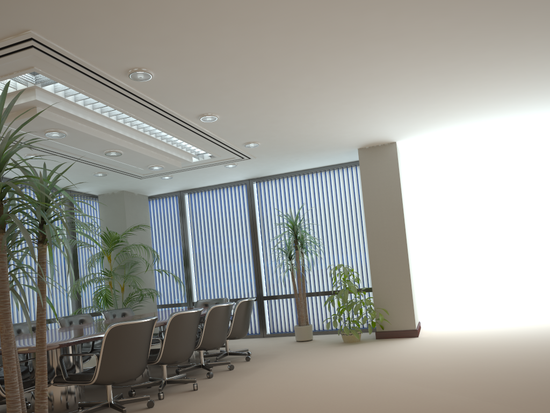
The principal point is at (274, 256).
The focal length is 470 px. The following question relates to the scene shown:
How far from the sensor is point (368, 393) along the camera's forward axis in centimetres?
425

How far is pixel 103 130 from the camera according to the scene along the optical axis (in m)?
5.34

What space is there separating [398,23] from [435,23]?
1.06 feet

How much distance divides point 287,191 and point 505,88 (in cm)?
430

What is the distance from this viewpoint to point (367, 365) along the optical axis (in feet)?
17.9

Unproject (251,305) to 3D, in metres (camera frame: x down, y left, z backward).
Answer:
(0.68, 0.33, -6.64)

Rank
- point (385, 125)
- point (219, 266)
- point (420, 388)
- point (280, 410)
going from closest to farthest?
1. point (280, 410)
2. point (420, 388)
3. point (385, 125)
4. point (219, 266)

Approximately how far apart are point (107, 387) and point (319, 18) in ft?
11.9

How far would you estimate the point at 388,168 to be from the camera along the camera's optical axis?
7.43 m

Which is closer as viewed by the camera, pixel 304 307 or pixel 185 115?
pixel 185 115

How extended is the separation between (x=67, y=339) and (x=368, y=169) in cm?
519

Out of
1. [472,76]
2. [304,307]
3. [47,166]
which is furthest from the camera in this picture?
[304,307]

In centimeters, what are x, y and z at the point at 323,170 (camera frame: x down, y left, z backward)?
(-158, -88, -868)

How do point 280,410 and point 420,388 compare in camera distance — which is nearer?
point 280,410

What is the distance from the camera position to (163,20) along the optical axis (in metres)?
3.44

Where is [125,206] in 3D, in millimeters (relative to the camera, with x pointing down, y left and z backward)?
(-958, 2858, -9050)

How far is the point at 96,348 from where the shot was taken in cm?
612

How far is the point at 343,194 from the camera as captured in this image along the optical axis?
862 cm

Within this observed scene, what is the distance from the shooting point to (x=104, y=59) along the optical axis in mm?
3928

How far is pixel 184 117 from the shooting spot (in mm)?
5455

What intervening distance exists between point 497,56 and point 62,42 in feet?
12.9

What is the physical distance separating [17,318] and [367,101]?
6.15 m

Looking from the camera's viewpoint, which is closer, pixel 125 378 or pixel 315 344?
pixel 125 378
